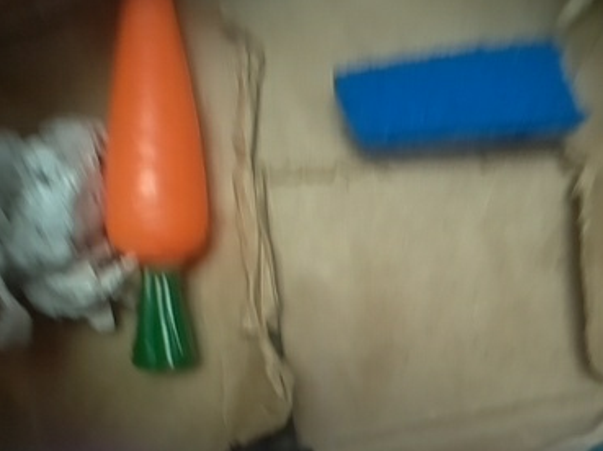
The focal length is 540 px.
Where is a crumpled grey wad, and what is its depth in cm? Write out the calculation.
Location: (30, 226)
Edge pixels: (17, 135), (61, 318)
Apparent size = √((61 - 17)² + (318 - 135)²) = 188 px
Physical size ≈ 5.1 cm
Distance from the camera = focal length · physical size / apparent size = 540 · 5.1 / 188 = 14.6 cm
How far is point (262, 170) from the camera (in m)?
0.175
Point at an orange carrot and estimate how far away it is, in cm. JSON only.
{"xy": [156, 134], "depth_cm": 15.0}
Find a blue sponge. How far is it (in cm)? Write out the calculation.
Location: (456, 97)
Edge pixels: (340, 113), (570, 87)
Apparent size = √((570 - 340)² + (113 - 87)²) = 231 px
Physical size ≈ 6.8 cm
Distance from the camera = focal length · physical size / apparent size = 540 · 6.8 / 231 = 15.9 cm
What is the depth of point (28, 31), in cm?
16.6
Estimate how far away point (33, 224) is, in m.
0.136
